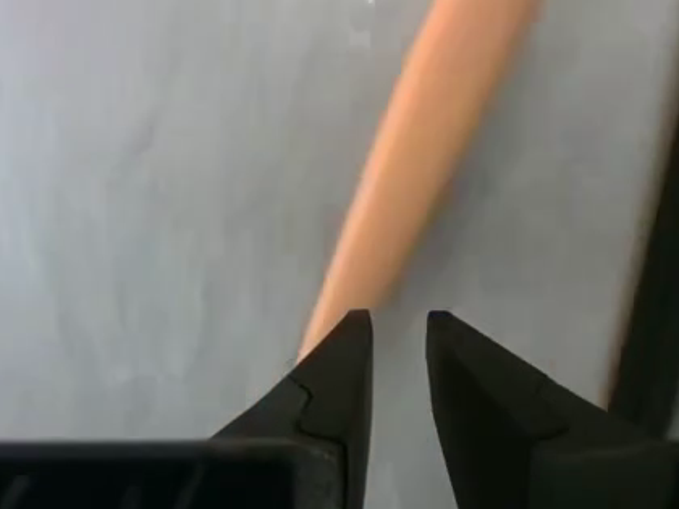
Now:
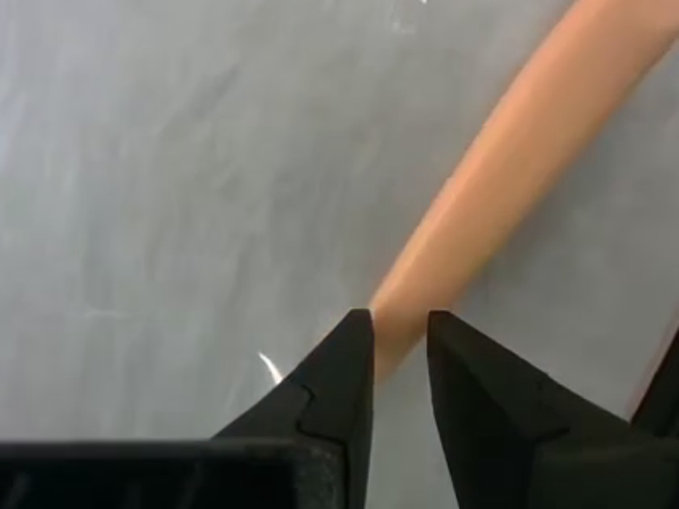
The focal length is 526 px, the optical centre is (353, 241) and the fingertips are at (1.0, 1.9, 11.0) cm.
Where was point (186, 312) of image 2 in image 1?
[163, 342]
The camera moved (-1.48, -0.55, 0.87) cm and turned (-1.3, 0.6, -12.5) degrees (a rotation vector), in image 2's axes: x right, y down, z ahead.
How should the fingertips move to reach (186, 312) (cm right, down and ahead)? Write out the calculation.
In image 1: (163, 342)
Lens distortion: small
Corrected for the turn = (163, 342) rotated by (1.3, -0.6, 12.5) degrees = (141, 286)
Disparity in x = 141 - 186 = -45 px
Pixels from centre = 141 - 353 = -212 px
Depth = (focal length · move right - pixels from centre · move ahead) / disparity = (526 · (-1.48) - (-212) · 0.87) / (-45) = (-778.48 - (-184.44)) / (-45) = -594.04 / (-45) = 13.2 cm
Right of the camera = (x - centre x) · depth / focal length = (186 - 353) · 13.2 / 526 = -4.2 cm
Down from the camera = (y - centre y) · depth / focal length = (312 - 241) · 13.2 / 526 = 1.8 cm
From the fingertips = (right, down, depth) - fingertips = (-4.2, 1.8, 13.2) - (1.0, 1.9, 11.0) = (-5.2, -0.1, 2.2) cm
If I closed now, would that point be between the fingertips? no
